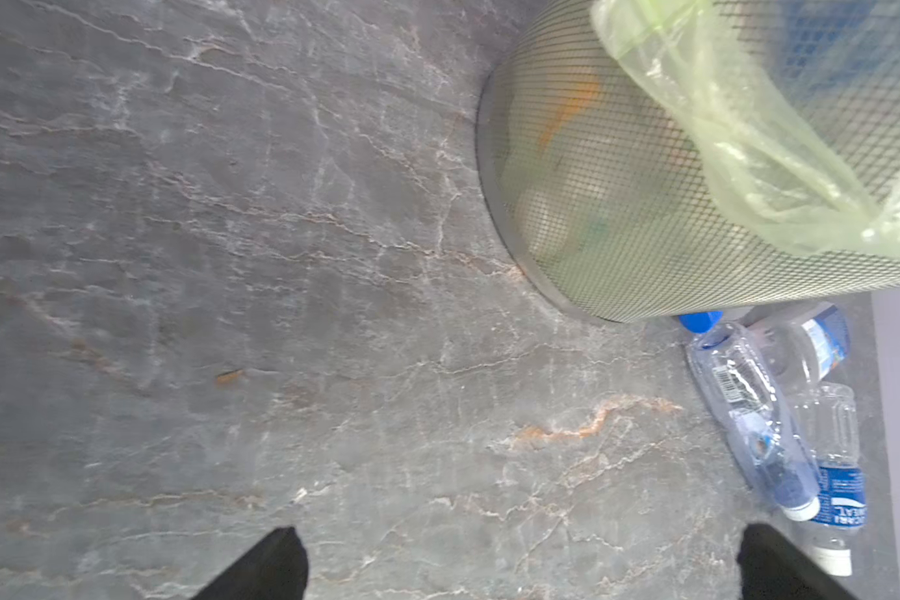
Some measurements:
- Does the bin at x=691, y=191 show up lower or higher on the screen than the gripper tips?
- higher
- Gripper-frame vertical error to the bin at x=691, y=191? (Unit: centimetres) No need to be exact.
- up: 4 centimetres
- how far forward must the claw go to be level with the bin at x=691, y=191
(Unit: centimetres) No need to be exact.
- 13 centimetres
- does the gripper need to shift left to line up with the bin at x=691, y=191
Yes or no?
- no
